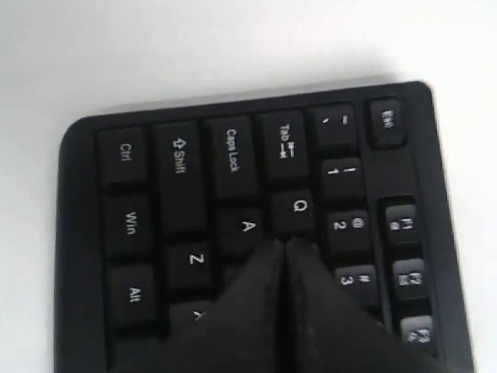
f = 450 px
How far away from the viewer does the keyboard at [170, 192] sit? Measure in mm. Digits only.
157
sideways + vertical offset from gripper axis to the keyboard at [170, 192]
Measure in mm. Digits only. Use signs: + is right and down.
[-39, -11]
